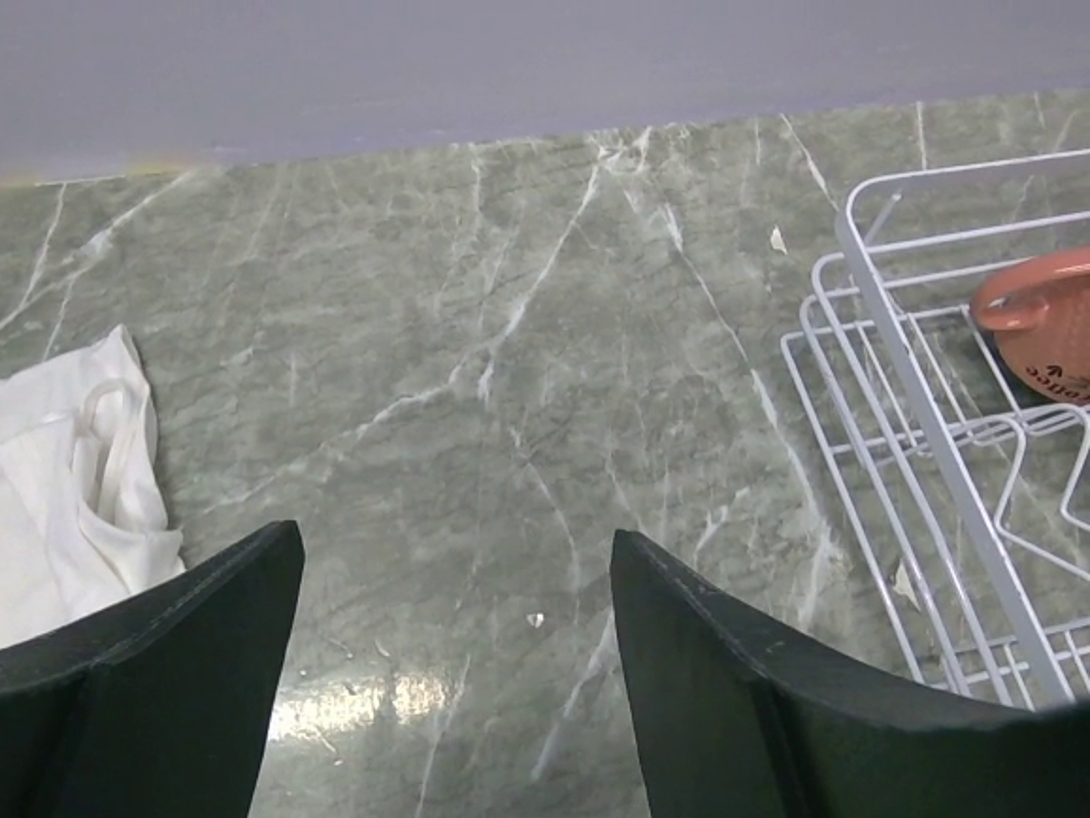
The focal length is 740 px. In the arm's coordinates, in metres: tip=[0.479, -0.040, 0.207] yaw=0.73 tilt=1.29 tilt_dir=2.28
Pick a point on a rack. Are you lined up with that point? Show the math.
Rack: at (953, 466)
Spot straight below the gripper: (446, 669)
Error right in the image ≈ 0.167 m
Error up in the image ≈ 0.055 m
Image right, in the arm's axes = (cos(yaw), sin(yaw)) = (cos(0.73), sin(0.73)) = (0.745, 0.667)
Image up, in the arm's axes = (-sin(yaw), cos(yaw)) = (-0.667, 0.745)
Move = error right × image right + error up × image up = 0.167 × (0.745, 0.667) + 0.055 × (-0.667, 0.745) = (0.088, 0.152) m
Goal = tip + move = (0.479, -0.040) + (0.088, 0.152) = (0.567, 0.112) m
Length of the move = √(0.088² + 0.152²) = 0.176 m
Lined up (within 0.02 m)? 0.176 ≥ 0.02, so no
